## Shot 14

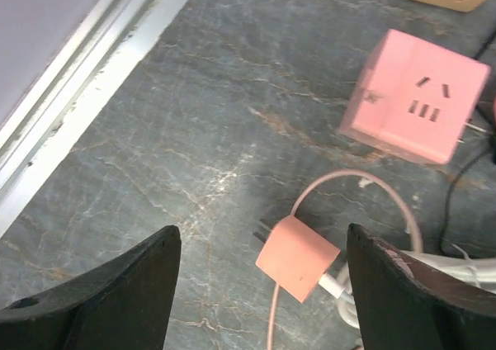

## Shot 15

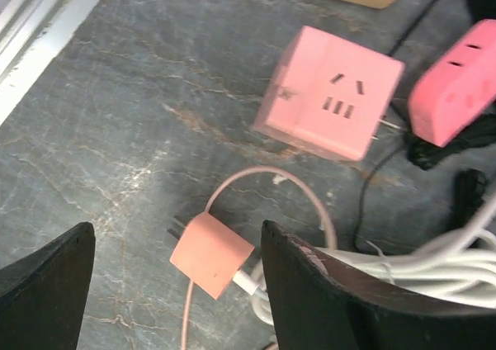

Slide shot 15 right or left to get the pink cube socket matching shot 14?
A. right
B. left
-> A.
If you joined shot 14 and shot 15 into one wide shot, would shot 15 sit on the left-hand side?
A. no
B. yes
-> A.
